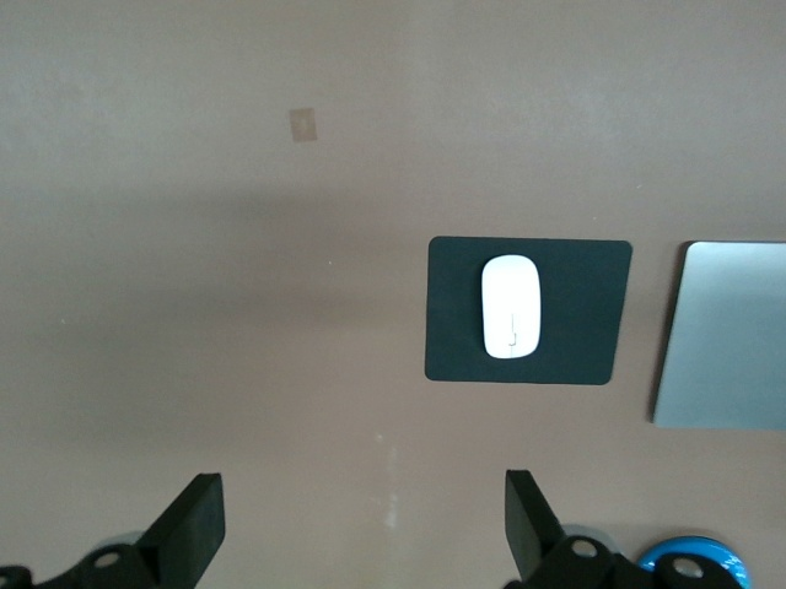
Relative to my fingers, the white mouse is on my right.
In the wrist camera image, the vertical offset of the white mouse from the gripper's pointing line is 2 inches up.
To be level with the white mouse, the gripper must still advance 13 inches.
